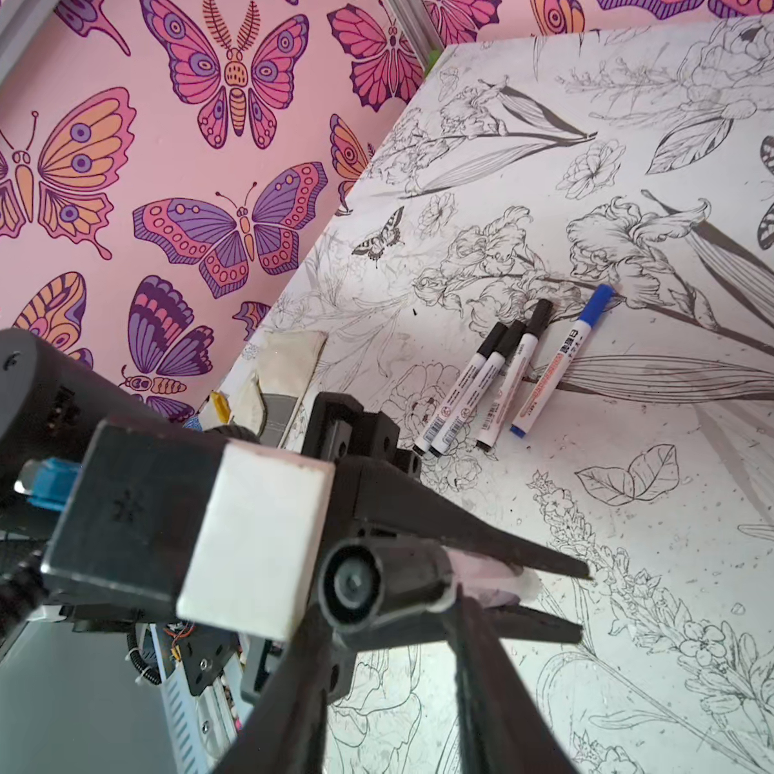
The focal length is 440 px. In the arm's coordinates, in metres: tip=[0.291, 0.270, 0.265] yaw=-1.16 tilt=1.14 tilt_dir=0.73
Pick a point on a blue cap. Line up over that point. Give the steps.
Blue cap: at (600, 298)
Where the gripper would land: (383, 625)
Gap right in the image ≈ 0.055 m
Gap up in the image ≈ 0.234 m
Image right, in the arm's axes = (cos(yaw), sin(yaw)) = (cos(-1.16), sin(-1.16)) = (0.399, -0.917)
Image up, in the arm's axes = (-sin(yaw), cos(yaw)) = (0.917, 0.399)
Move = gap right × image right + gap up × image up = 0.055 × (0.399, -0.917) + 0.234 × (0.917, 0.399) = (0.237, 0.043) m
Goal = tip + move = (0.291, 0.270) + (0.237, 0.043) = (0.528, 0.313) m
Distance to move = √(0.237² + 0.043²) = 0.241 m
Already lined up (within 0.02 m)? 0.241 ≥ 0.02, so no
